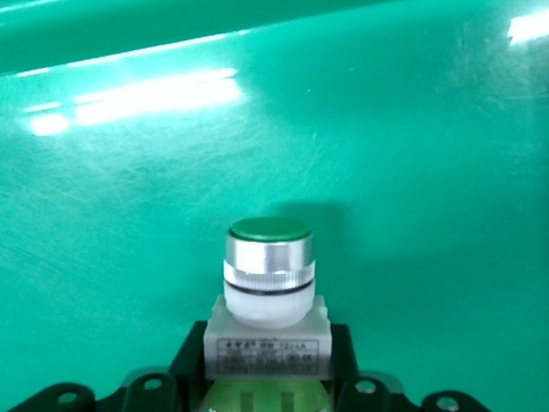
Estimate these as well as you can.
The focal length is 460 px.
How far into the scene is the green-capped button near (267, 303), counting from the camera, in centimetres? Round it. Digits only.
14
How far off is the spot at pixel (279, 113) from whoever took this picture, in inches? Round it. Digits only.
6
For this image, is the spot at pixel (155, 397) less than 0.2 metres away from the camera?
yes
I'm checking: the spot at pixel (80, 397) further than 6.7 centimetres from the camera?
yes
